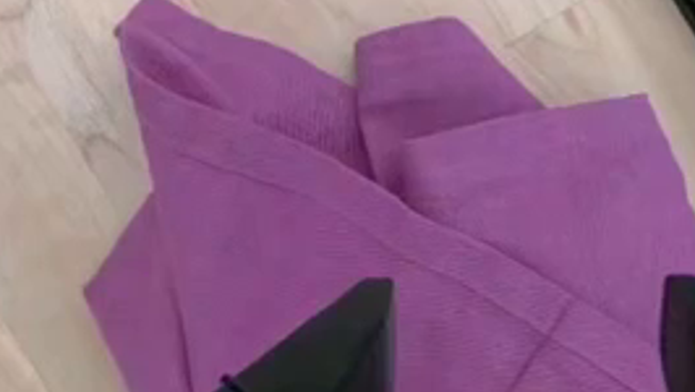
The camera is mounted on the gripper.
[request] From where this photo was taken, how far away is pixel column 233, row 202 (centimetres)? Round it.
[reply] 24 cm
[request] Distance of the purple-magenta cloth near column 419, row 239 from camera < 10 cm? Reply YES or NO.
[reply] NO
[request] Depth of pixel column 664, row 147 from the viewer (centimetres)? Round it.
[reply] 27 cm
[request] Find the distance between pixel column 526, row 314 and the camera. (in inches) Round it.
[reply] 10 in
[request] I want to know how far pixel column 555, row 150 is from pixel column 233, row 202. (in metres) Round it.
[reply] 0.10 m
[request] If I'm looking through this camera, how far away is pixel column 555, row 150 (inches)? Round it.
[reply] 10 in
